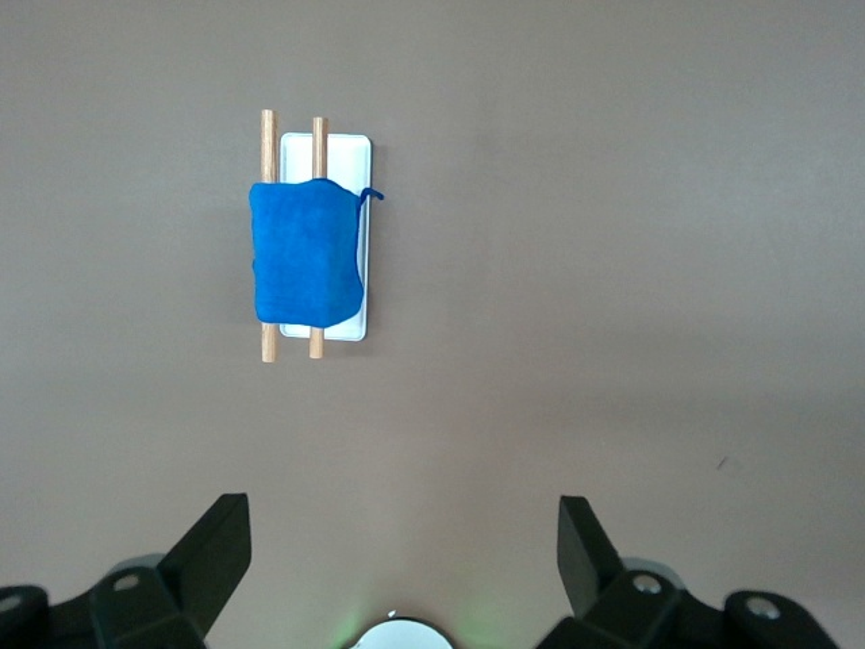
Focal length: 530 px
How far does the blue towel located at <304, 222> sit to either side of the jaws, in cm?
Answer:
11.8 centimeters left, more or less.
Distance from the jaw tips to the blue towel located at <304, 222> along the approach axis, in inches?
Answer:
Roughly 14.1 inches ahead of the tips.
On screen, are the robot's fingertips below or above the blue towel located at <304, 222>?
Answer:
The robot's fingertips appear below the blue towel located at <304, 222> in the picture.
